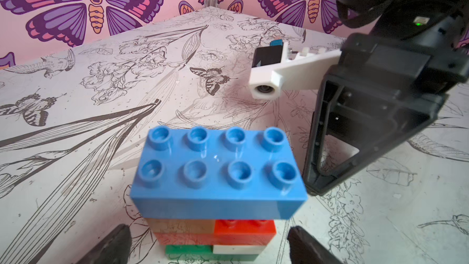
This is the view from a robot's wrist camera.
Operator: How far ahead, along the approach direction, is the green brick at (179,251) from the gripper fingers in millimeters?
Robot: About 12 mm.
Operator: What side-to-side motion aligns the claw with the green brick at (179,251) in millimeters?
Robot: Left by 21 mm.
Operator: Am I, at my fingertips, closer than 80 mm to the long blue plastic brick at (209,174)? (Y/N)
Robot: Y.
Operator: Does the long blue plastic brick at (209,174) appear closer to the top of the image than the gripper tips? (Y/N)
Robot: Y.
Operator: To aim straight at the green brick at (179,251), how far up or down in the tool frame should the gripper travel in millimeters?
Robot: Down by 32 mm.
